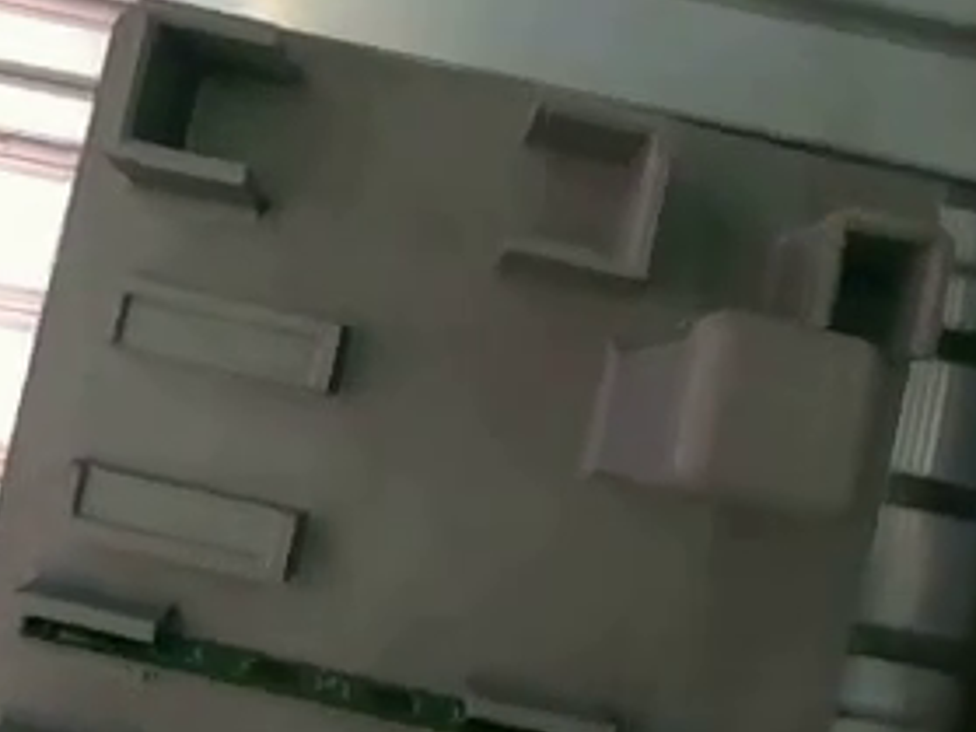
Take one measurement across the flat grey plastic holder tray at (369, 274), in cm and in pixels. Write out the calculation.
Actual size ≈ 21.7 cm
Opposite edges: (21, 392), (863, 587)
Size in the image = √((863 − 21)² + (587 − 392)²) = 864 px
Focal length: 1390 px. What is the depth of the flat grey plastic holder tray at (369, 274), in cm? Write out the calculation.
Distance = focal length × actual size / size in the image = 1390 × 21.7 / 864 = 34.9 cm
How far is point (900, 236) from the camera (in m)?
0.31
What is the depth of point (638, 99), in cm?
35.8
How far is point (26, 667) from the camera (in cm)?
34.1
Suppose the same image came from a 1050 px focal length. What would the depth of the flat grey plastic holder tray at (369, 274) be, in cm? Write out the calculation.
Distance = focal length × actual size / size in the image = 1050 × 21.7 / 864 = 26.4 cm
